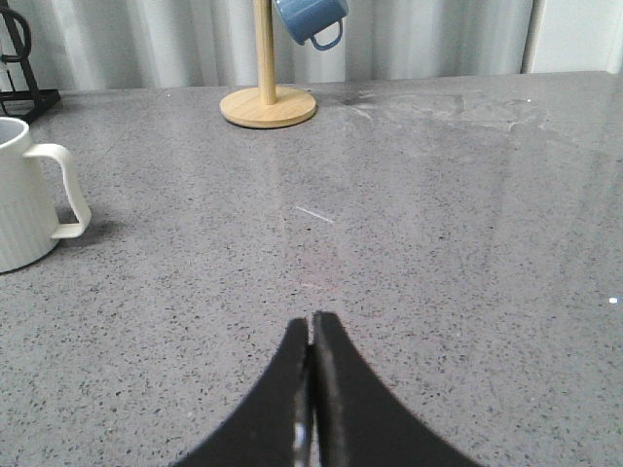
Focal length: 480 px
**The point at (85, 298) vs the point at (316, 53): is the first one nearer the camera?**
Yes

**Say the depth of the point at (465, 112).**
Around 61.7 cm.

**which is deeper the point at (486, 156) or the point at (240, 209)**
The point at (486, 156) is the farther one.

